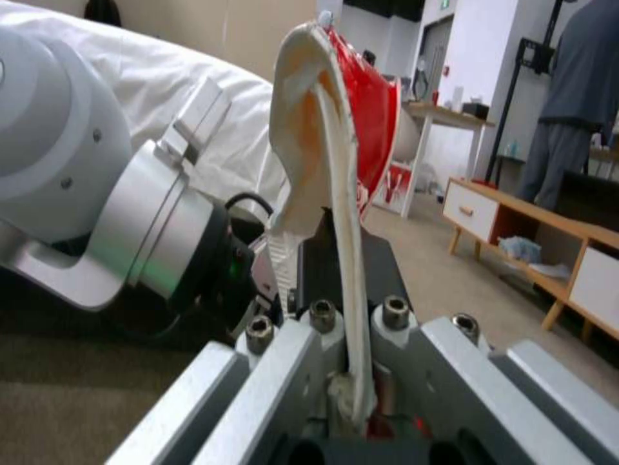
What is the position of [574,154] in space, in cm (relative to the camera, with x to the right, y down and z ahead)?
(174.5, -38.3, 204.3)

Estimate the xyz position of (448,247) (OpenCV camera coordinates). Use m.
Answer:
(0.980, 0.079, 2.194)

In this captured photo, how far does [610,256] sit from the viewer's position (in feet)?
3.915

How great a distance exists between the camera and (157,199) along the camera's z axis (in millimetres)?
197

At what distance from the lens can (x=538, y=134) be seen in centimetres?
226.1

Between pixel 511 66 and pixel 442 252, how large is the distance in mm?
2469

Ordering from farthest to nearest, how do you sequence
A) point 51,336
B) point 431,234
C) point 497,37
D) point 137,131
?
point 497,37 > point 431,234 > point 51,336 > point 137,131

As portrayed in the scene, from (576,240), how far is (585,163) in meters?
0.927

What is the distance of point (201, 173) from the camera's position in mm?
579

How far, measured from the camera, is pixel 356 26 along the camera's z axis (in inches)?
221.76

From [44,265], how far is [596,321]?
5.364ft

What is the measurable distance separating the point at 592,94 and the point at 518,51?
172.0 centimetres

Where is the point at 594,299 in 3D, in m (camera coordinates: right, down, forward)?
(1.122, 0.199, 1.219)

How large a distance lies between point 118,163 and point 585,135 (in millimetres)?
2683

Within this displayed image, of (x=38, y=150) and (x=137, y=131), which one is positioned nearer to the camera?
(x=38, y=150)

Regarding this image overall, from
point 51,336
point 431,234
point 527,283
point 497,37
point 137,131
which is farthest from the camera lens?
point 497,37

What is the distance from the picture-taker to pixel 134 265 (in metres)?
0.197

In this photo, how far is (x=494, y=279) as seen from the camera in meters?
1.847

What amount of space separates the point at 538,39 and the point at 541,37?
1.22 inches

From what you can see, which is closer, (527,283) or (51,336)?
(51,336)

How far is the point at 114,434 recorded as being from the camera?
60.4 centimetres

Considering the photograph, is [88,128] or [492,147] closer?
[88,128]

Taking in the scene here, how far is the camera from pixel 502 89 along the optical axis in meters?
3.510
